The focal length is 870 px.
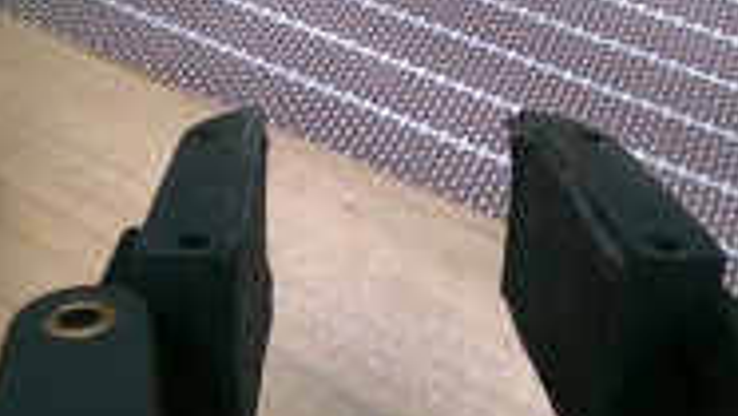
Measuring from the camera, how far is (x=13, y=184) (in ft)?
0.494

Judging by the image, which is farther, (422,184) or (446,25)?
(446,25)

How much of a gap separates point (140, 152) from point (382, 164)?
4.4 cm

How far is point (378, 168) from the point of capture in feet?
0.515

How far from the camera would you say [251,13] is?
177 millimetres

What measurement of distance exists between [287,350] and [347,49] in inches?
2.58

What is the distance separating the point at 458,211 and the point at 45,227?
72 mm

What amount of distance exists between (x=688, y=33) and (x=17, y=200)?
0.136m

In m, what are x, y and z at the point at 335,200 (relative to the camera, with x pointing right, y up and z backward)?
(-0.006, 0.002, -0.153)

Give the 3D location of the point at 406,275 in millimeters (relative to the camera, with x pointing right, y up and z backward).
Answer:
(6, -11, -145)

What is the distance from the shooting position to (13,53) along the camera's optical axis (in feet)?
0.549

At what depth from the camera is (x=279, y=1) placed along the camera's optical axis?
0.179 m

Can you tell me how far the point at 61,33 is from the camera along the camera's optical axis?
0.171m

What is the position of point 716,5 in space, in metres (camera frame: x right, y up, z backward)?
(0.074, 0.043, -0.185)

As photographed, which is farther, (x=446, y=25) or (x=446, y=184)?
(x=446, y=25)

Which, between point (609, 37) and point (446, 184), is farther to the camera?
point (609, 37)

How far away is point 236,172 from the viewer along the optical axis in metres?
0.087

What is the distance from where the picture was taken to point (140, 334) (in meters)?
0.068

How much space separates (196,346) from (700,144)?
120 mm

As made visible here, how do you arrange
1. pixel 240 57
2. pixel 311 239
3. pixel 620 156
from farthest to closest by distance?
pixel 240 57
pixel 311 239
pixel 620 156

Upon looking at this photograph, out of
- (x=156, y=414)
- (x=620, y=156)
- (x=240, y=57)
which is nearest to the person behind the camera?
(x=156, y=414)

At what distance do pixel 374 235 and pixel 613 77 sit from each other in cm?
6.1

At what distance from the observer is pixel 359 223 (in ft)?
0.494
